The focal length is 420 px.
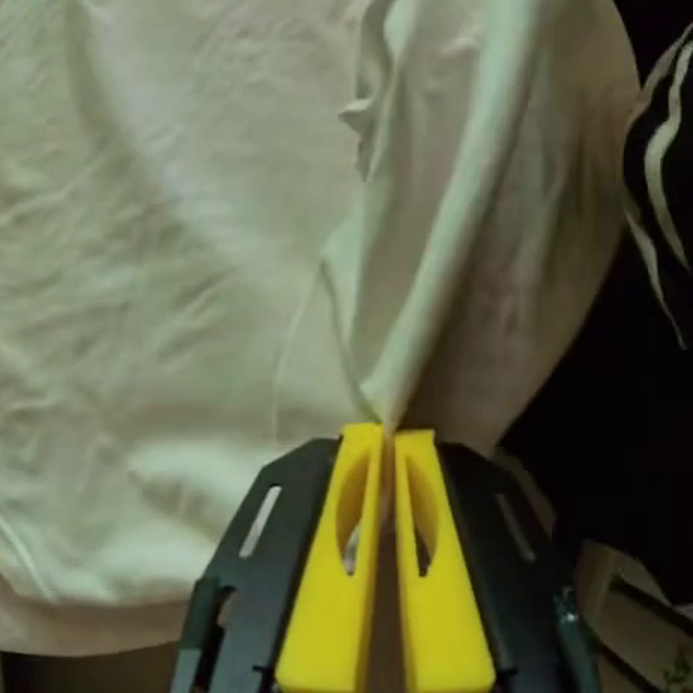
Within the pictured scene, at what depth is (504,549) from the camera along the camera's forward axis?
0.073 meters

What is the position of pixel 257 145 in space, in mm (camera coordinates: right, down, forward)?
(-47, -107, 213)

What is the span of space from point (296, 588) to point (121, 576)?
15.5 cm

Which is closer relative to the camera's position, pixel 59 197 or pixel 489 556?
pixel 489 556

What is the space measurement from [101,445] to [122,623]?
0.096 metres

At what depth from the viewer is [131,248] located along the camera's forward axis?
0.200m

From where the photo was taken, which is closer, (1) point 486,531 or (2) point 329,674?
(2) point 329,674

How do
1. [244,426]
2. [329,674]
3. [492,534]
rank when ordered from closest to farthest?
[329,674], [492,534], [244,426]

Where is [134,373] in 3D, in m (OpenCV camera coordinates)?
(-0.103, 0.010, 0.192)

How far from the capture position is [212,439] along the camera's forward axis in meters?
0.186

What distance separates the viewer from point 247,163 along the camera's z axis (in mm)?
211

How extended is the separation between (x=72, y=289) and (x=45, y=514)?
118mm

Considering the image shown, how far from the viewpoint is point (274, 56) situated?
8.61 inches

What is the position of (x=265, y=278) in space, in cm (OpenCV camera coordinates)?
(-3.8, -3.3, 20.0)

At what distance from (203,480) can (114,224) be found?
138mm

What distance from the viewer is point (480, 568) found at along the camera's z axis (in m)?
0.069

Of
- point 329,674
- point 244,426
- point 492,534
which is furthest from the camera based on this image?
point 244,426

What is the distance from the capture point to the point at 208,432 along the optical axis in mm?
187

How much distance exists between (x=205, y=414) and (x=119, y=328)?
0.062 metres

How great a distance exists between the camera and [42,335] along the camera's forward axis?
0.194 meters

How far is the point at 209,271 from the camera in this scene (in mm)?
201

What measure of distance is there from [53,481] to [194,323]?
11.3cm

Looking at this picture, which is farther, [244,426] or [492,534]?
[244,426]
